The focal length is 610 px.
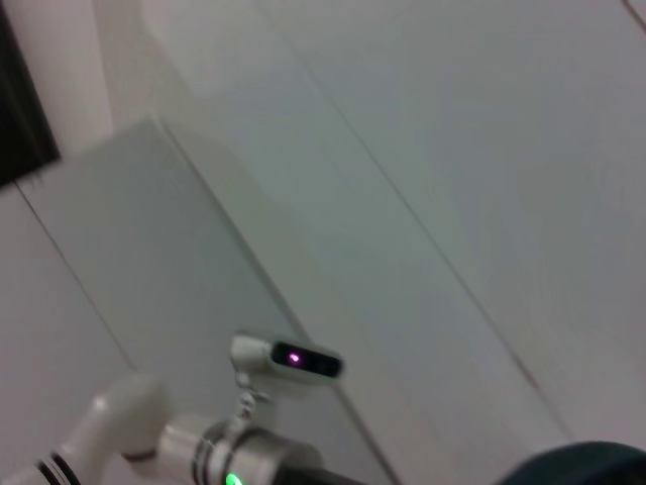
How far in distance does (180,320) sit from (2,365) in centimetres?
35.5

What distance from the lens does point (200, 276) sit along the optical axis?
1.296 m

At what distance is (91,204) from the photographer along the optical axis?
133.1 cm

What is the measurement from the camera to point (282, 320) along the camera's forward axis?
4.170ft

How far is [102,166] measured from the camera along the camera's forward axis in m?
1.350

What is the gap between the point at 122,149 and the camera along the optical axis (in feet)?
4.458

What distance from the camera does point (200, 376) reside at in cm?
124.6

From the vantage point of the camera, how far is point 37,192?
133.8 centimetres

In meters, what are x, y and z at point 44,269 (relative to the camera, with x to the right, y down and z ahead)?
(-0.597, 0.053, 1.292)

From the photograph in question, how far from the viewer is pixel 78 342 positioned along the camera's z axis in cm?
125.3

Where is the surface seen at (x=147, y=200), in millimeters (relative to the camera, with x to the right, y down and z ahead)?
(-396, -95, 1333)

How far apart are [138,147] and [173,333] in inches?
16.61

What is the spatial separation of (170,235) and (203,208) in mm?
92

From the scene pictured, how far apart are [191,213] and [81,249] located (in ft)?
0.791

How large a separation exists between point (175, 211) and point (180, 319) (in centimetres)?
23.5

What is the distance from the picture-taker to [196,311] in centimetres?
128.0

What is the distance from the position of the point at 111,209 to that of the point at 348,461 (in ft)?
2.393

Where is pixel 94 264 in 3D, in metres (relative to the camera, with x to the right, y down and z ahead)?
(-0.498, 0.042, 1.302)
